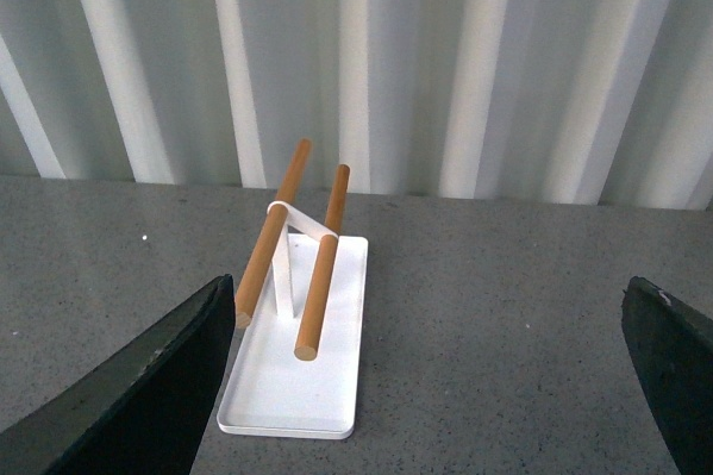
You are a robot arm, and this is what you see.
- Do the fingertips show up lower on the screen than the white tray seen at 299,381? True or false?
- False.
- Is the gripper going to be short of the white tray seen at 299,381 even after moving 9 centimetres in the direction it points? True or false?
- True.
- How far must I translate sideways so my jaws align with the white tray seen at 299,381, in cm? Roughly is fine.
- 8 centimetres left.
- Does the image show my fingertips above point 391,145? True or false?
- False.
